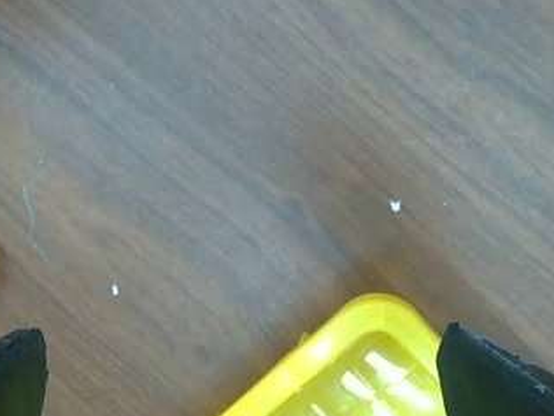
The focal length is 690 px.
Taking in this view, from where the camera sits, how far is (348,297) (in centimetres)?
31.6

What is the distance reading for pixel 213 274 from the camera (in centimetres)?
32.5

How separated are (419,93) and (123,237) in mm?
152

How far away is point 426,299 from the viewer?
12.21 inches

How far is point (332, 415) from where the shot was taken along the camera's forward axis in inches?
12.72

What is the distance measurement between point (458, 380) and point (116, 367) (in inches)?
9.35

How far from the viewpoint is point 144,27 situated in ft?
1.044

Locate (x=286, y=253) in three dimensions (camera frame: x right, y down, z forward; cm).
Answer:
(0.4, 2.1, 31.8)

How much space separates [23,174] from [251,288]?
4.95 inches

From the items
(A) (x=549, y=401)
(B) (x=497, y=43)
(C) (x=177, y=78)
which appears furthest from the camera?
(C) (x=177, y=78)

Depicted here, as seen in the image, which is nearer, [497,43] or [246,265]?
[497,43]

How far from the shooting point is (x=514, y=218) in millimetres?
301

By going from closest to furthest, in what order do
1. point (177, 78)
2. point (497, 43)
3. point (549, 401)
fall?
point (549, 401)
point (497, 43)
point (177, 78)

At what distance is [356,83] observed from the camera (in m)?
0.306

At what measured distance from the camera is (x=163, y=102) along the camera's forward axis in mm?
321

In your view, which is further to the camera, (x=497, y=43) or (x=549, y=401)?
(x=497, y=43)

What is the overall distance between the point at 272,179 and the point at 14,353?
0.200 metres

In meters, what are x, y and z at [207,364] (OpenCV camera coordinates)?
(-0.034, 0.076, 0.331)

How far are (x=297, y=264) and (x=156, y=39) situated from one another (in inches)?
4.75

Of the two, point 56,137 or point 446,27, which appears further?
point 56,137

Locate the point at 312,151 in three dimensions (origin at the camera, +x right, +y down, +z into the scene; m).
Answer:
(0.016, -0.025, 0.312)

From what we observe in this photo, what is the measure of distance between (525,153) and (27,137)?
22.9 centimetres

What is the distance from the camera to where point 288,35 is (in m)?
0.308
